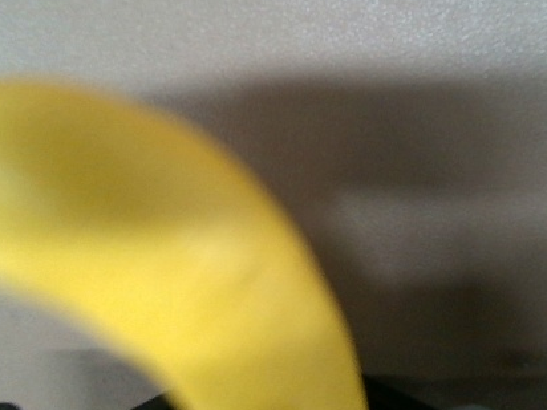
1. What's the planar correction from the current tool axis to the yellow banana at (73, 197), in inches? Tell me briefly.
1.4 inches left and 2.5 inches up.
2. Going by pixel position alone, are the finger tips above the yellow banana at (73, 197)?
No.
